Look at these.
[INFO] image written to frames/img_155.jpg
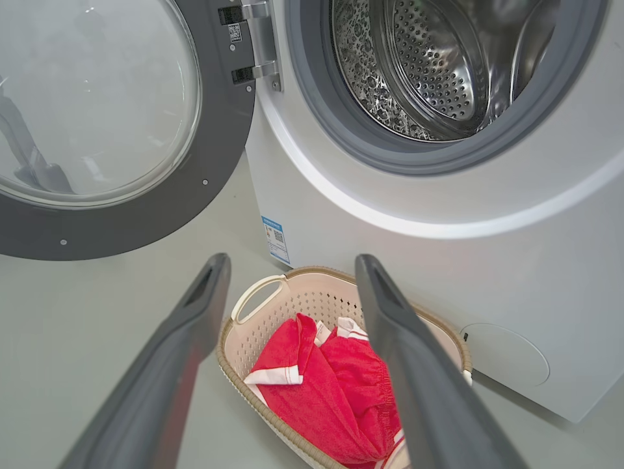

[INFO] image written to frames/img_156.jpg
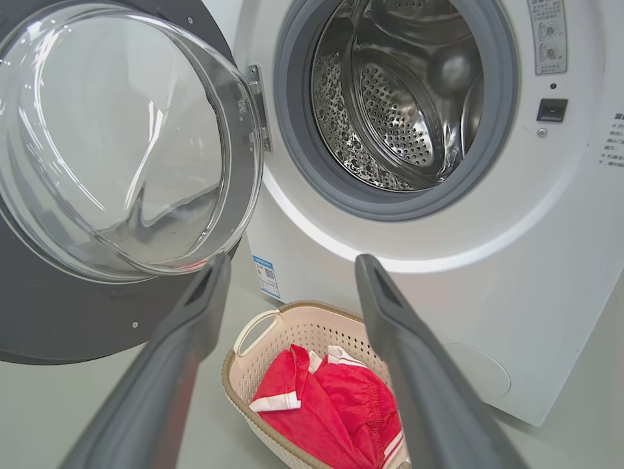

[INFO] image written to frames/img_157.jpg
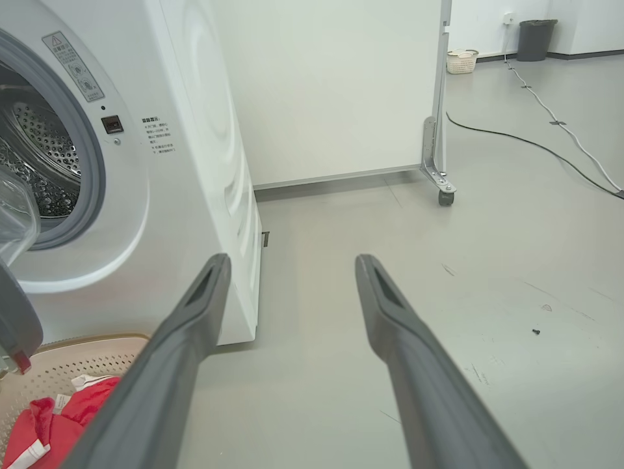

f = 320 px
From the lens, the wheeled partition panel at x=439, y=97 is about 1001 millimeters away.
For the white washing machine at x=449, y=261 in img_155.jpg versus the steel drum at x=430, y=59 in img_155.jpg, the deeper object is the steel drum.
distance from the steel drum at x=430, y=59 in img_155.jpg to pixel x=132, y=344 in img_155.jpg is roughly 816 millimeters
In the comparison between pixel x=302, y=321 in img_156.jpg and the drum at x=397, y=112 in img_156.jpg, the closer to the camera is pixel x=302, y=321 in img_156.jpg.
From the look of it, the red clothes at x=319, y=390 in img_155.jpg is 398 millimeters from the camera.
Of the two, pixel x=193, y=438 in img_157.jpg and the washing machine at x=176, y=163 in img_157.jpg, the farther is pixel x=193, y=438 in img_157.jpg.
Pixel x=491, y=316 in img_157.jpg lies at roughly 642 millimeters from the camera.
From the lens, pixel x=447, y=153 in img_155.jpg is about 372 millimeters away.
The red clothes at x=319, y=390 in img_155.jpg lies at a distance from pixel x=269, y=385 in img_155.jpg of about 70 millimeters.
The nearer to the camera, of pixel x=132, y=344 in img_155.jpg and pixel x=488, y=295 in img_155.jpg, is pixel x=488, y=295 in img_155.jpg.
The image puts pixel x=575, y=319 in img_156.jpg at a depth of 376 millimeters.
